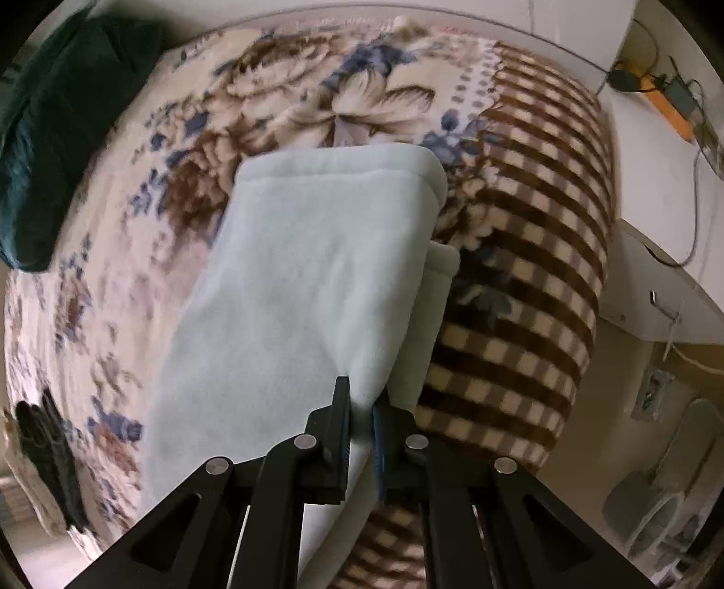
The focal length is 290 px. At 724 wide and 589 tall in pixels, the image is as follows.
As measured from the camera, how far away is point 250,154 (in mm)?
199

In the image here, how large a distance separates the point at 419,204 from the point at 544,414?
0.131 m

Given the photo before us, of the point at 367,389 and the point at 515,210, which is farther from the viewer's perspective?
the point at 515,210

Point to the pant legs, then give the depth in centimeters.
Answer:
[307,255], 13.6 centimeters

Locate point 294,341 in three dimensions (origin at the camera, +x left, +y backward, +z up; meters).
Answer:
(0.032, -0.129, -0.022)

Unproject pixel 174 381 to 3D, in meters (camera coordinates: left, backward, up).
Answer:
(0.132, -0.161, -0.059)

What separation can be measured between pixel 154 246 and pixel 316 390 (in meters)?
0.217

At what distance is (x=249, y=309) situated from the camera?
145 mm

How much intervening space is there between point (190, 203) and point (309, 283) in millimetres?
166

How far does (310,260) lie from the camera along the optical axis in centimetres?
13.4

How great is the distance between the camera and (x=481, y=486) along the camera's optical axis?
0.180 ft

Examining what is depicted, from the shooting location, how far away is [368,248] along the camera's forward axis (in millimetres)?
118

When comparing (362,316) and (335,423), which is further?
(362,316)

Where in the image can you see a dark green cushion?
(51, 134)

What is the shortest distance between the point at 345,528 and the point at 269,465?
0.101 m

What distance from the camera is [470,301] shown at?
0.140m

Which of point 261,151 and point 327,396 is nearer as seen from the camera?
point 327,396

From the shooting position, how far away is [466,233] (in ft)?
0.479

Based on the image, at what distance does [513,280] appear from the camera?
13.7cm
